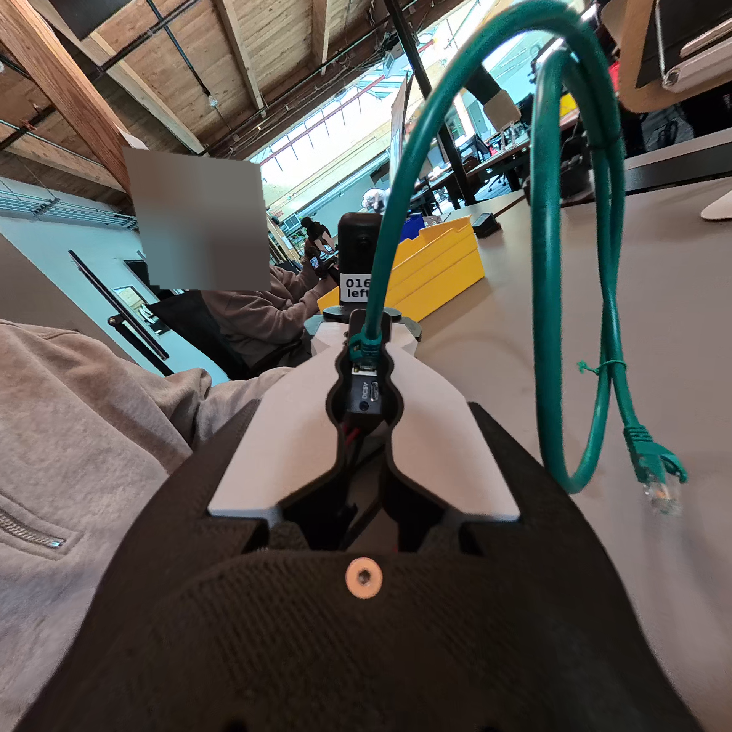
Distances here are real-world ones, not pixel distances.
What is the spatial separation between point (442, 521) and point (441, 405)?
0.122 feet

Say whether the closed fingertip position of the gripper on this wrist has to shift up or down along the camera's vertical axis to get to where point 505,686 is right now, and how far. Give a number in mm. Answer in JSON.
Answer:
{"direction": "down", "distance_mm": 49}

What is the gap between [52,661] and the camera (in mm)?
172

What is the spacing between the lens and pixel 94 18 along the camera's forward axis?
1555mm

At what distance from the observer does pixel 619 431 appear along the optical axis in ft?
0.638

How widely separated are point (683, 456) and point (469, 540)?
0.600ft

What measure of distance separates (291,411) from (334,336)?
129mm

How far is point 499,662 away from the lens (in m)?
0.042

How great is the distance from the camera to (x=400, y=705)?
1.52 inches

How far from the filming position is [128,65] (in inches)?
125.62

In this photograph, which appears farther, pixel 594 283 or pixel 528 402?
pixel 594 283

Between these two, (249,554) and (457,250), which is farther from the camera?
(457,250)

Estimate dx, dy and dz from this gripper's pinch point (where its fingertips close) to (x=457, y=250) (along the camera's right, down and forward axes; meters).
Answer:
(0.147, -0.179, 0.347)

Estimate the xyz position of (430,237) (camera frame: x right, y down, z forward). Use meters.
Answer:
(0.134, -0.268, 0.641)

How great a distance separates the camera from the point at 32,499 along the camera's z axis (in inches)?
8.33

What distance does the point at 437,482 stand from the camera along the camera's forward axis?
71 millimetres

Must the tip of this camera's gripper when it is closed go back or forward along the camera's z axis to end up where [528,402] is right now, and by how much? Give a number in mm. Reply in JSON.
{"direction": "forward", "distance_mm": 109}

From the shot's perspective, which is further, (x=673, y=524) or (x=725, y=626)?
(x=673, y=524)

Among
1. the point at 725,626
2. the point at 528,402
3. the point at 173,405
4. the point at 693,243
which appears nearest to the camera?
the point at 725,626

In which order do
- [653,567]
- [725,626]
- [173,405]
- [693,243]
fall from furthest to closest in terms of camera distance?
[173,405]
[693,243]
[653,567]
[725,626]

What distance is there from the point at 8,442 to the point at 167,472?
0.129 meters

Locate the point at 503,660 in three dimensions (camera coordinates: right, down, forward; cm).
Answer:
(1.9, 4.1, 4.2)

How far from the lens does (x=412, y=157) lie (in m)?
0.080

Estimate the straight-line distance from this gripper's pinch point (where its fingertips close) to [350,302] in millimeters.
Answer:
168

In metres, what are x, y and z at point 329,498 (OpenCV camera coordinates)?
(-0.008, 0.031, 0.072)

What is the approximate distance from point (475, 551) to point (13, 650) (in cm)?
26.3

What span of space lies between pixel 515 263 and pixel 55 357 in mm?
618
